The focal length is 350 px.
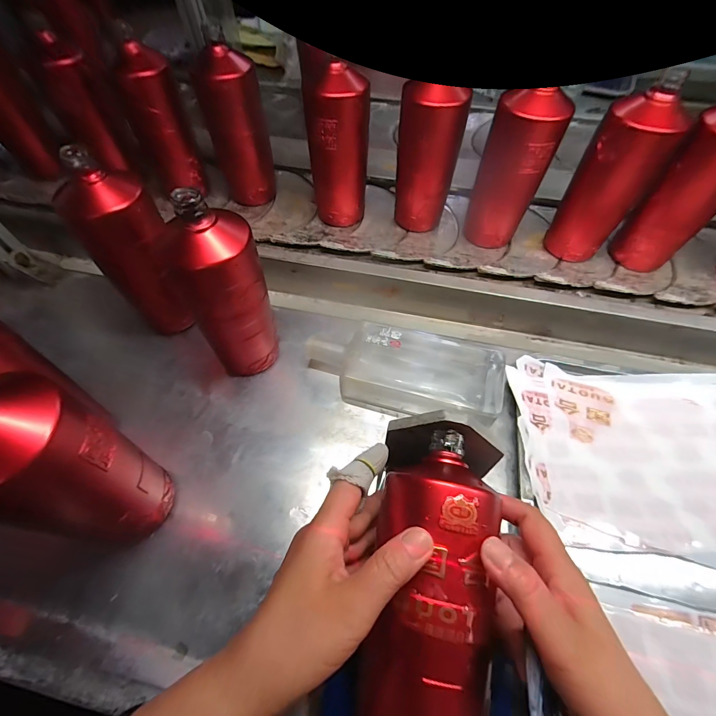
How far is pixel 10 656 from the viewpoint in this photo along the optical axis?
0.281 meters

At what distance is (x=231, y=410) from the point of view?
41.6 centimetres

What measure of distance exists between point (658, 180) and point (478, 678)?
1.876ft

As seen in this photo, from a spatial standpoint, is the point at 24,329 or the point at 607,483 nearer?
the point at 607,483

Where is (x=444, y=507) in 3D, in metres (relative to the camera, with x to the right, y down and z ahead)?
(0.054, 0.093, 0.220)

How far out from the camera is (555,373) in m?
0.432

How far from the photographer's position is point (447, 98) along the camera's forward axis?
42.2 centimetres

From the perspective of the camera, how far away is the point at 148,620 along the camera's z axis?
29.9 centimetres

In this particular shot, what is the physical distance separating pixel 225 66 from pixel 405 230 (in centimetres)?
32.4

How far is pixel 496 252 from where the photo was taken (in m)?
0.532

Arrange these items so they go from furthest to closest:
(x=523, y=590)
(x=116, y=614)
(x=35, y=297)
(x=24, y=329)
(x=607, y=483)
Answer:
1. (x=35, y=297)
2. (x=24, y=329)
3. (x=607, y=483)
4. (x=116, y=614)
5. (x=523, y=590)

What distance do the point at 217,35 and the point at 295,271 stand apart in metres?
0.308

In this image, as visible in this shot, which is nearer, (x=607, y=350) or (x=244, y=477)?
(x=244, y=477)

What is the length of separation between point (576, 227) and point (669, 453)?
303 millimetres

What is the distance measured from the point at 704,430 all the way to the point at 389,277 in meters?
0.405

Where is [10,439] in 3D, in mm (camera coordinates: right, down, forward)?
(-200, 47, 204)

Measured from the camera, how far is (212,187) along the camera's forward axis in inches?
23.23

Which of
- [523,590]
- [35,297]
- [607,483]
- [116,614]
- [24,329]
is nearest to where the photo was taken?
[523,590]

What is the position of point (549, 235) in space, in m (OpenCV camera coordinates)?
(0.286, -0.182, 0.527)

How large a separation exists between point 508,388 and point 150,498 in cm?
37.5

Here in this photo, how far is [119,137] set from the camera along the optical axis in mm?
589

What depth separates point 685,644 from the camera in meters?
0.294
